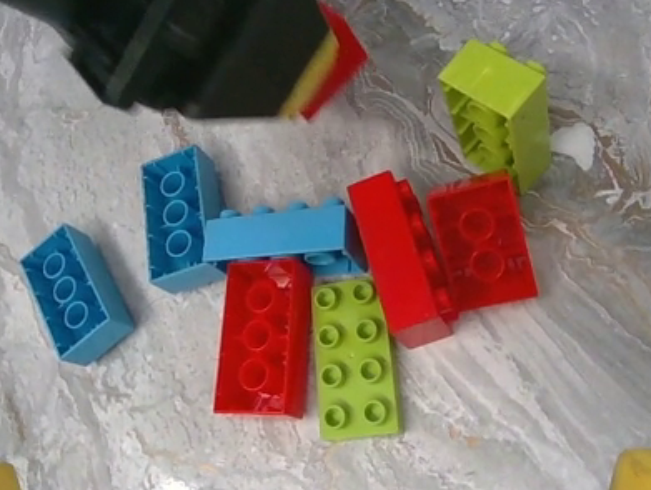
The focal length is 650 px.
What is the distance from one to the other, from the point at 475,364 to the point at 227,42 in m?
0.150

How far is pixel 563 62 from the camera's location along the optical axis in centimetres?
28.5

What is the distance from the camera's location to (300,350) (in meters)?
0.265

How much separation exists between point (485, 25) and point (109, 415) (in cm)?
25.4

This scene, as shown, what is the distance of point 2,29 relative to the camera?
435 millimetres

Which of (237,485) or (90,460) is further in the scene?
(90,460)

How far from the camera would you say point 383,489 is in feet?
0.818

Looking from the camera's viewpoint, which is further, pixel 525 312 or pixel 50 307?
pixel 50 307

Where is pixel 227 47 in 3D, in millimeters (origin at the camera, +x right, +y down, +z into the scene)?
(-31, -62, 203)

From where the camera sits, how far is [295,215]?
267 mm

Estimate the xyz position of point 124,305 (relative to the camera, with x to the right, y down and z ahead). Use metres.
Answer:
(-0.099, 0.030, 0.316)

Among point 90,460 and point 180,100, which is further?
point 90,460

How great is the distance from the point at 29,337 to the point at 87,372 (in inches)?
1.80

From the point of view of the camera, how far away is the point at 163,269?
0.298 m

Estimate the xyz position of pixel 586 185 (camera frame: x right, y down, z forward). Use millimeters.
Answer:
(105, -24, 263)

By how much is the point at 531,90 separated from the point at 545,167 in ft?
0.192

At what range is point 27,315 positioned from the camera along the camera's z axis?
0.340 meters

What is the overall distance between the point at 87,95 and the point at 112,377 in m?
0.174

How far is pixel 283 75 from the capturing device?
0.737ft

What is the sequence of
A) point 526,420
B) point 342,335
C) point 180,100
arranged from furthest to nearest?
point 342,335
point 526,420
point 180,100

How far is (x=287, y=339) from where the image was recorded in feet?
0.873

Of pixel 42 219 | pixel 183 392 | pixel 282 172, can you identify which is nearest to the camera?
pixel 183 392

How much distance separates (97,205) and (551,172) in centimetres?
23.2
